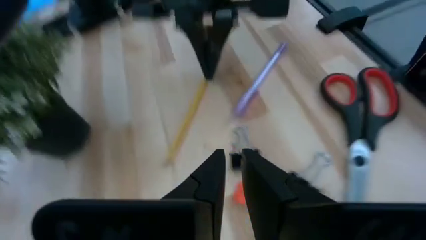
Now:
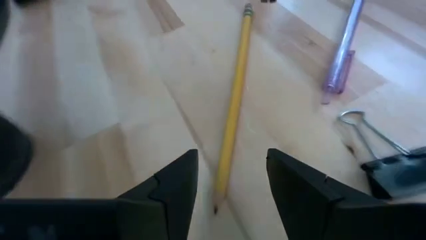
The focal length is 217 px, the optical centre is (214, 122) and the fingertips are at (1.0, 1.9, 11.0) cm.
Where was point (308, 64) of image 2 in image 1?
[233, 96]
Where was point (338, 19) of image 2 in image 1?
[262, 64]
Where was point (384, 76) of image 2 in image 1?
[268, 107]
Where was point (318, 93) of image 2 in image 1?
[230, 115]
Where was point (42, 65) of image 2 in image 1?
[94, 80]
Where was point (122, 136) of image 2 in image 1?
[132, 129]
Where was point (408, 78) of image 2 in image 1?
[280, 111]
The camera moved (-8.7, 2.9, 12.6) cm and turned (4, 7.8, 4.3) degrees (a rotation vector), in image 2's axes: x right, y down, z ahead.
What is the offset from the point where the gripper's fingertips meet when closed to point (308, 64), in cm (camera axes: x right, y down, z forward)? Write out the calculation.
In image 1: (233, 96)
Lens distortion: small
Without the rotation = (233, 96) rotated by (-4, -7.8, -4.3) degrees = (202, 111)
Disparity in x = 202 - 308 = -106 px
Pixels from centre = 202 - 214 = -12 px
Depth = (focal length * move right - pixels from centre * move ahead) / disparity = (217 * (-8.7) - (-12) * 12.6) / (-106) = (-1887.9 - (-151.2)) / (-106) = -1736.7 / (-106) = 16.4 cm
Right of the camera = (x - centre x) * depth / focal length = (308 - 214) * 16.4 / 217 = 7.1 cm
Down from the camera = (y - centre y) * depth / focal length = (64 - 122) * 16.4 / 217 = -4.4 cm
Offset = (right, down, depth) - fingertips = (7.1, -4.4, 16.4) - (1.0, 1.9, 11.0) = (6.1, -6.3, 5.4) cm
Between the fingers? no
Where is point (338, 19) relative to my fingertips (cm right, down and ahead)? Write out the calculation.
In image 1: (262, 64)
Lens distortion: small
Without the rotation = (262, 64) rotated by (-4, -7.8, -4.3) degrees = (227, 79)
Disparity in x = 227 - 338 = -111 px
Pixels from centre = 227 - 214 = 13 px
Depth = (focal length * move right - pixels from centre * move ahead) / disparity = (217 * (-8.7) - 13 * 12.6) / (-111) = (-1887.9 - 163.8) / (-111) = -2051.7 / (-111) = 18.5 cm
Right of the camera ~ 10.7 cm
Down from the camera ~ -8.9 cm
Offset = (right, down, depth) - fingertips = (10.7, -8.9, 18.5) - (1.0, 1.9, 11.0) = (9.7, -10.8, 7.5) cm
Between the fingers? no
